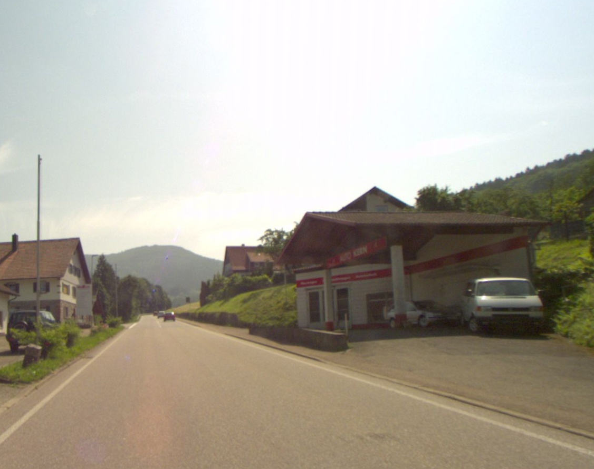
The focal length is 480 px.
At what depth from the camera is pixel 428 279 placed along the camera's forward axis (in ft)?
94.1

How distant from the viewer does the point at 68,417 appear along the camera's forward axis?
681cm

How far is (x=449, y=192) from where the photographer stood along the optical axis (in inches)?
1846

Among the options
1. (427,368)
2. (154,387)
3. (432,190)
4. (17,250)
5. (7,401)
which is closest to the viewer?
(7,401)

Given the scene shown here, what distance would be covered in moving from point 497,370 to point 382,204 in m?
50.2

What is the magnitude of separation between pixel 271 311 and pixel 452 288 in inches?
548

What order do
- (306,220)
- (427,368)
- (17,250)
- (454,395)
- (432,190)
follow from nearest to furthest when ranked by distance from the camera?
(454,395) < (427,368) < (306,220) < (432,190) < (17,250)

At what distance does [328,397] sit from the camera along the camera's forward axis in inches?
354

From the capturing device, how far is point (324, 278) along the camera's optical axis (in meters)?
34.1

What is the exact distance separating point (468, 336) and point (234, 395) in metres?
11.9

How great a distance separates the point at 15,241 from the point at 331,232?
46.4m

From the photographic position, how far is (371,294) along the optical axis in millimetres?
32159

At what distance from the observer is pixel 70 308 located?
53326 millimetres

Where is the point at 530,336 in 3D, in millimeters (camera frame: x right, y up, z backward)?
(7268, -3563, -18675)

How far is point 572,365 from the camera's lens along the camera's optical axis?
12824 millimetres

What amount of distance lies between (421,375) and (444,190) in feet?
119

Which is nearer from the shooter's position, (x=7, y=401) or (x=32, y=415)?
(x=32, y=415)

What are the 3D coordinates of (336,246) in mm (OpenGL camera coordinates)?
(1767, -718, -28137)

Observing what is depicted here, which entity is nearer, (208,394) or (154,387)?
(208,394)

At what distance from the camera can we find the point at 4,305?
117 ft

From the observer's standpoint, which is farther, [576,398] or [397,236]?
[397,236]

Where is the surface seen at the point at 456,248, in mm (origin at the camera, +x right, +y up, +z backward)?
(7390, -953, -27941)

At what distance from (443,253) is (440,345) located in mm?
13175
